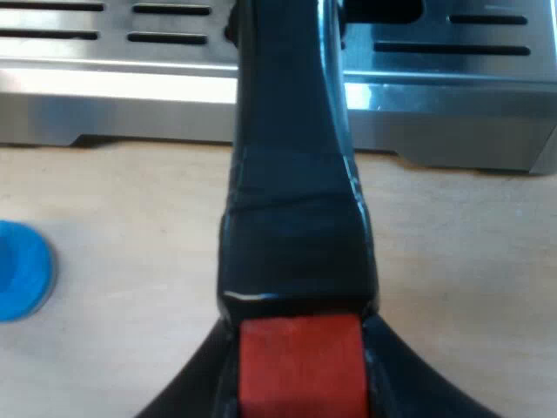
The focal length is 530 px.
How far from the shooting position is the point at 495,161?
252 millimetres

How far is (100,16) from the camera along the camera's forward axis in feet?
0.814

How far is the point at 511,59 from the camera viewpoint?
0.231 meters

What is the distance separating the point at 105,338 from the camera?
0.841 feet

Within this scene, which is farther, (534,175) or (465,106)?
(534,175)

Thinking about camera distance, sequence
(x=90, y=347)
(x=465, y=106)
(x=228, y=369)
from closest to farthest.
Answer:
(x=228, y=369)
(x=465, y=106)
(x=90, y=347)

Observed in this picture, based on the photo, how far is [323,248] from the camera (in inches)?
3.40

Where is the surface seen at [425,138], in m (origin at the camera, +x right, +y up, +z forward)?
(0.063, 0.037, 0.241)

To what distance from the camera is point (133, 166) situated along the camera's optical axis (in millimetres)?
285

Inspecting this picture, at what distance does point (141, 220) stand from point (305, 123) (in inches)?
7.65

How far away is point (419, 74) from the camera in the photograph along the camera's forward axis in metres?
0.231

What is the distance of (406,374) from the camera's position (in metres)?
0.078

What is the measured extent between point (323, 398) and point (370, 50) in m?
0.189

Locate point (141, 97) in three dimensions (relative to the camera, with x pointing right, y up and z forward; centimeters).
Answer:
(-6.4, 5.4, 23.8)

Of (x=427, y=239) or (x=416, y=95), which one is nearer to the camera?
(x=416, y=95)

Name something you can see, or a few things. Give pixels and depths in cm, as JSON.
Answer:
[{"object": "blue tamper", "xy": [19, 270], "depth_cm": 25.0}, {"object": "handle", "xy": [291, 174], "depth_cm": 9.3}]

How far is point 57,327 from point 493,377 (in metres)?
0.206

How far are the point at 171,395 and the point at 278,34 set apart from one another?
7.0cm
